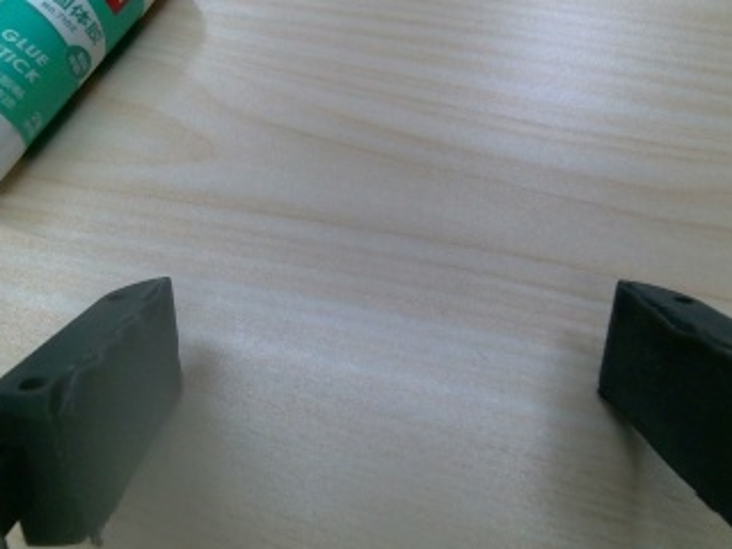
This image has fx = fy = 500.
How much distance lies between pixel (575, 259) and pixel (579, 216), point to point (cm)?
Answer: 1.3 centimeters
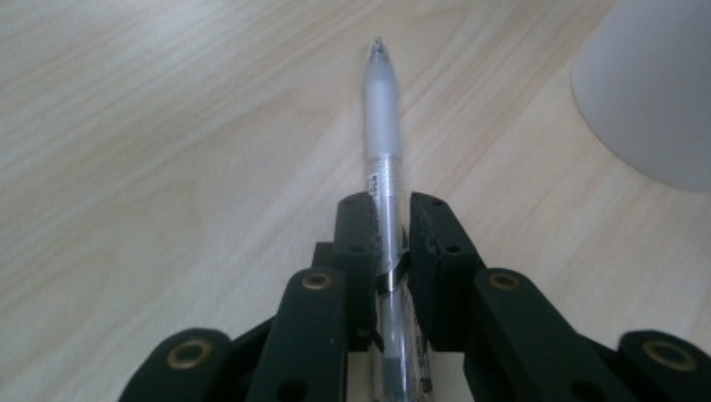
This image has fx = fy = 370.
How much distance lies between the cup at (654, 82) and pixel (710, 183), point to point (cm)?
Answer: 4.5 centimeters
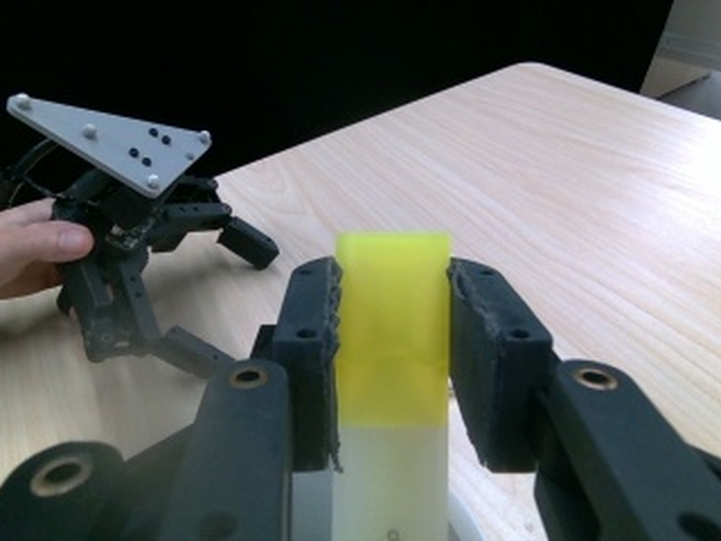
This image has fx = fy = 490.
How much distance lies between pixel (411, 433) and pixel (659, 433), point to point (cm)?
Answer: 5.3 centimeters
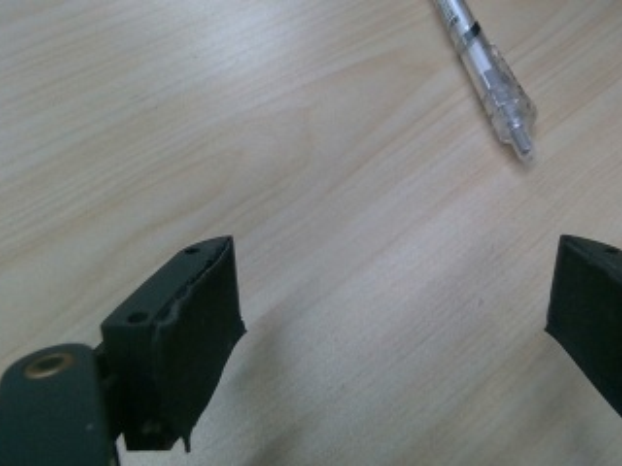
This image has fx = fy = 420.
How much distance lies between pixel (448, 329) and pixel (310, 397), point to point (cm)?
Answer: 4.3 centimeters
